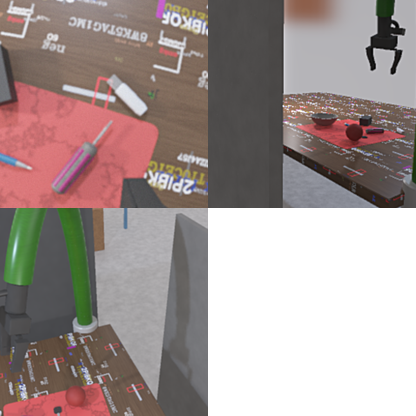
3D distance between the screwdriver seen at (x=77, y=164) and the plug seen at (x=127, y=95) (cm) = 9.6
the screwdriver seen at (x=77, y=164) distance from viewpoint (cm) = 32.2
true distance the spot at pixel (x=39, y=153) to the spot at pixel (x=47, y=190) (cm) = 4.6
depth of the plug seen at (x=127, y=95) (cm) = 33.6
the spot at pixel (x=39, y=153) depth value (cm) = 34.2
